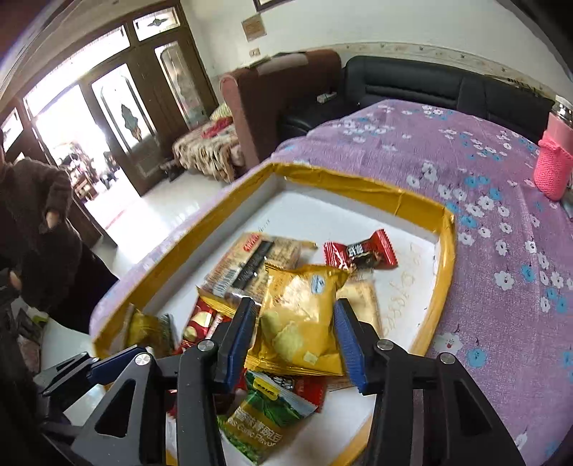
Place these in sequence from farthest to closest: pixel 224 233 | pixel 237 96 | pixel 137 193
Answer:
pixel 137 193 → pixel 237 96 → pixel 224 233

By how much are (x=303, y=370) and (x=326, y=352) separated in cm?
1.9

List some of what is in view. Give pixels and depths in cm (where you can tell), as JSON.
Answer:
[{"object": "purple flowered table", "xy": [501, 222]}, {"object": "green garlic-pea packet", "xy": [265, 419], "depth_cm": 10.5}, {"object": "small red candy", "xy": [362, 251], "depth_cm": 18.2}, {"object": "yellow cheese-cracker bag", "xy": [301, 315], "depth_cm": 12.2}]

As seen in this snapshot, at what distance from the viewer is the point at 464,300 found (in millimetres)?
143

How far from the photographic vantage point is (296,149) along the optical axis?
0.326 meters

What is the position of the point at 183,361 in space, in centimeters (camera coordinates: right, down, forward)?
(-3.9, 4.1, 6.4)

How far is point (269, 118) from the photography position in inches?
45.97

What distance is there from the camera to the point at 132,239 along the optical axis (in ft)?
5.984

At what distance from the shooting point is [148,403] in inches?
1.77

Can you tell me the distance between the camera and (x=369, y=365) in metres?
0.068

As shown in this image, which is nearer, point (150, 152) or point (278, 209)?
point (278, 209)

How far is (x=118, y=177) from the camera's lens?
2.941m

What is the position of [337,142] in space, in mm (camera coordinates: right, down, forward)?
(71, -159, 310)

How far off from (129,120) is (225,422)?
3068 mm

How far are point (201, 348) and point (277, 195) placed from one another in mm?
231

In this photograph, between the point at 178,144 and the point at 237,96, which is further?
the point at 178,144

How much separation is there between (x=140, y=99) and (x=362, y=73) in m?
2.519

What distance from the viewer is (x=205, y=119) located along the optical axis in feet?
8.613
